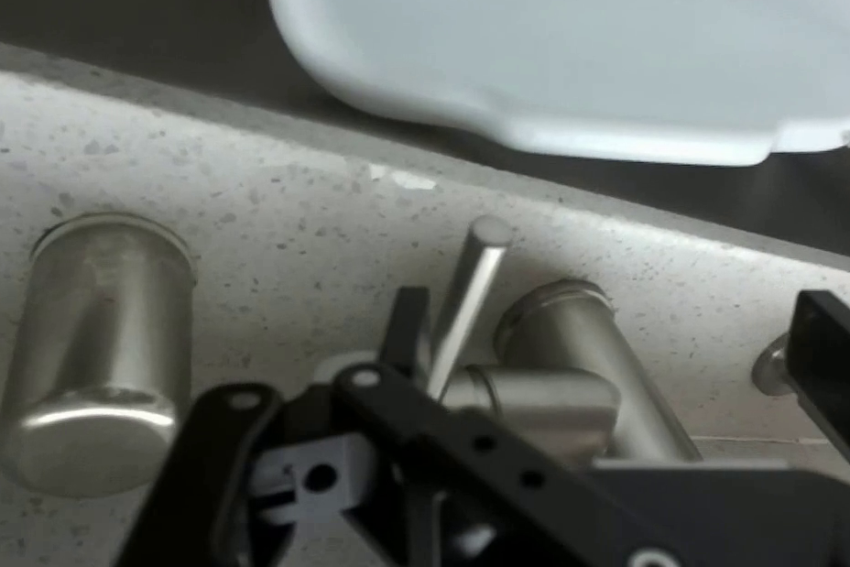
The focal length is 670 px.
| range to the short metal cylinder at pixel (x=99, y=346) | 166 millimeters |
